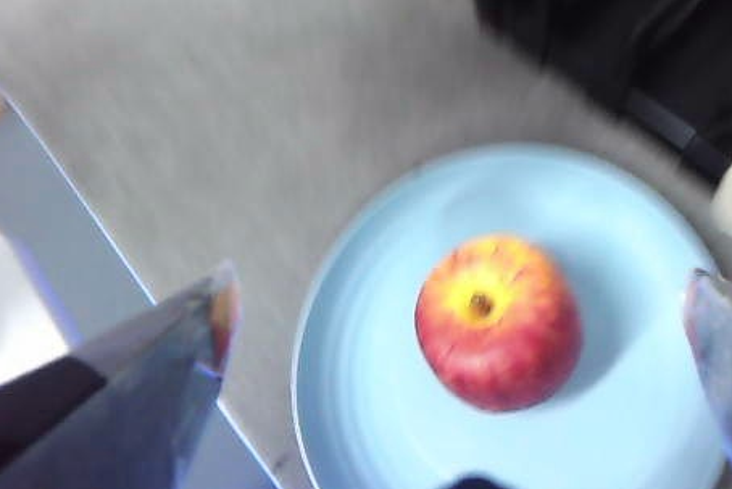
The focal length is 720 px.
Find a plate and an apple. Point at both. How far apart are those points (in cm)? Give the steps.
Plate: pixel (631, 443), depth: about 32.3 cm
Apple: pixel (497, 321), depth: about 28.9 cm
Offset in the image plane: about 8.6 cm
Depth offset = 32.3 - 28.9 = 3.4 cm
Straight-line distance = sqrt(offset in the image plane^2 + depth offset^2) = sqrt(8.6^2 + 3.4^2) = 9.2 cm
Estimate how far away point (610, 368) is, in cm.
33.7
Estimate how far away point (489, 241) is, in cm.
30.9
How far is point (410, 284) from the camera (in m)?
0.371
